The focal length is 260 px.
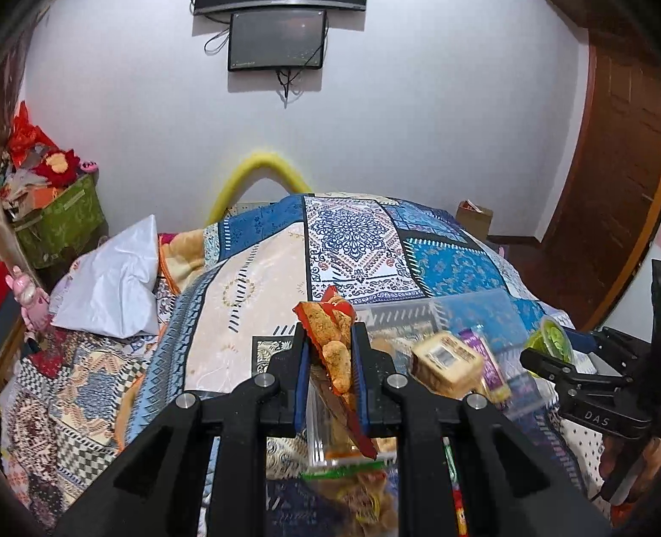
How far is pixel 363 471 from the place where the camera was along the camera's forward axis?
18.2cm

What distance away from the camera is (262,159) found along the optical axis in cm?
110.1

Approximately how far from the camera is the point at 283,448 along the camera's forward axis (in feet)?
0.727

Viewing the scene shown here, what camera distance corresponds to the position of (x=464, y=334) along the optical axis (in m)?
0.297

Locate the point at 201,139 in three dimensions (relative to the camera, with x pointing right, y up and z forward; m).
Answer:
(-0.597, 0.593, 0.999)

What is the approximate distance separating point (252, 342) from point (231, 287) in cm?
10.3

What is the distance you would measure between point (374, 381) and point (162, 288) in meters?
0.708

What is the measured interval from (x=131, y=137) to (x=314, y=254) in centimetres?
122.8

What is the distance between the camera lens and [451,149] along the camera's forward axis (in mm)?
1208

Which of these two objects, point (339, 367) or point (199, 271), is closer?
point (339, 367)

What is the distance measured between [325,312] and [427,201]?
146.0 centimetres

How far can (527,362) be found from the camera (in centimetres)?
15.5

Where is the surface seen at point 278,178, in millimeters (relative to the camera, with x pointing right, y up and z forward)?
(-247, 429, 1180)

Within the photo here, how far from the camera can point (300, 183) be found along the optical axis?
3.991ft

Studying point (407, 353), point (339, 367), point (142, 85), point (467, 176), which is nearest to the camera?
point (339, 367)

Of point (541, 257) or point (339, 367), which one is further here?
point (541, 257)

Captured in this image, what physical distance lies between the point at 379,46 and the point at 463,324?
3.879 ft

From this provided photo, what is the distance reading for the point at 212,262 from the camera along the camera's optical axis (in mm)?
526

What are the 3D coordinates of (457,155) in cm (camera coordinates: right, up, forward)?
(70.1, 62.3, 123.3)

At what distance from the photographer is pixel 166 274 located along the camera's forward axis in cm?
56.8

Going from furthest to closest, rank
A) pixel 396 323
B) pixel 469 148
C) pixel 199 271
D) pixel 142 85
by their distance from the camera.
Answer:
pixel 469 148, pixel 142 85, pixel 199 271, pixel 396 323

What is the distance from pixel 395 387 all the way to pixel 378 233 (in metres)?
0.403

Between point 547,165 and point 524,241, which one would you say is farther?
point 524,241
